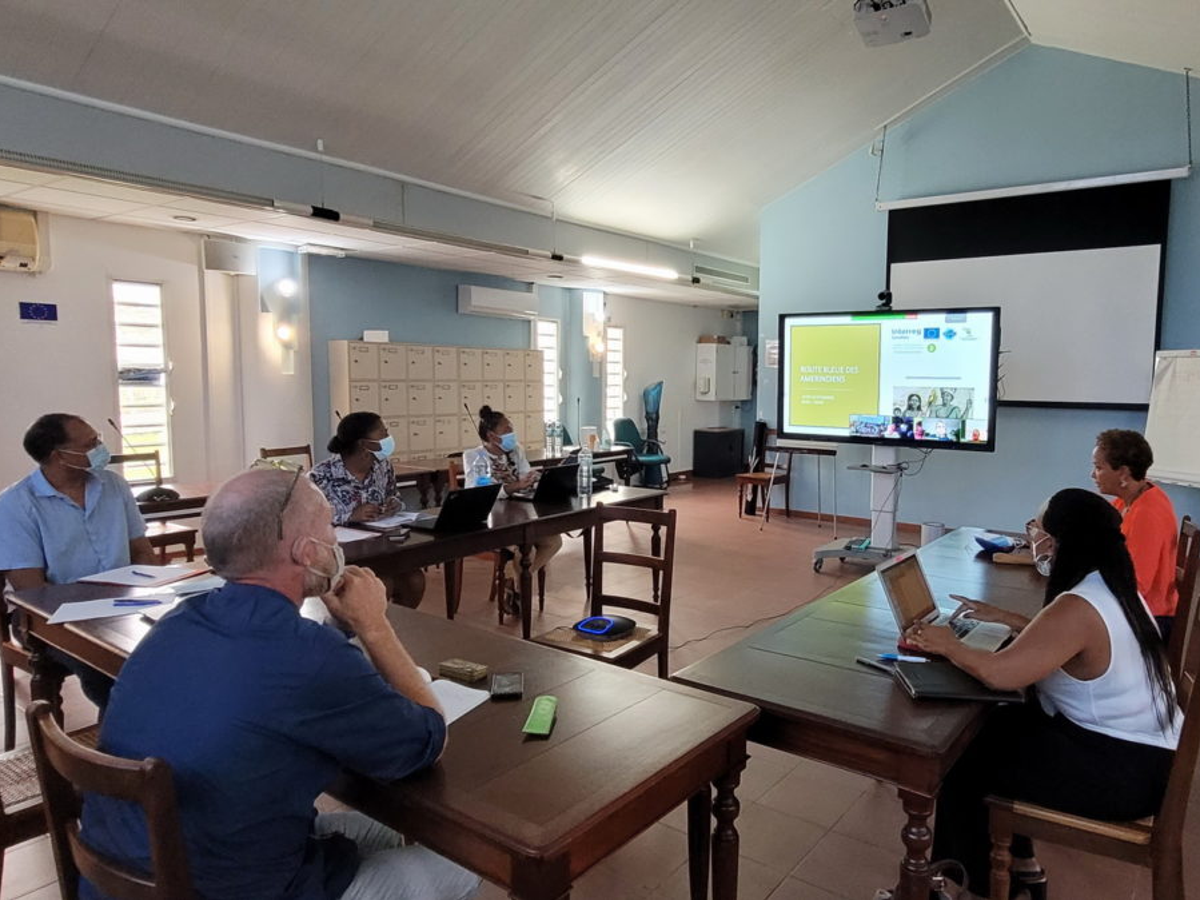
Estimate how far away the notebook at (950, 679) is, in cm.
181.0
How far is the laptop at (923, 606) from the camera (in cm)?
216.8
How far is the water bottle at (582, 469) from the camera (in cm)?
463.3
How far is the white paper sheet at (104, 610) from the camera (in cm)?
221.7
